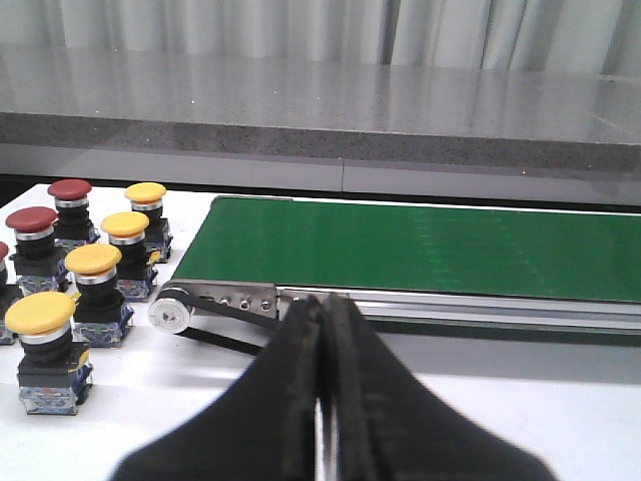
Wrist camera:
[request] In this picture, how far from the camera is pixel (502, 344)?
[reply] About 41.7 centimeters.
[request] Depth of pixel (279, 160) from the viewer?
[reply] Pixel (279, 160) sits about 66.1 centimeters away.
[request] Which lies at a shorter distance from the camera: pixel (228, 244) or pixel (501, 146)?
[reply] Pixel (228, 244) is in front.
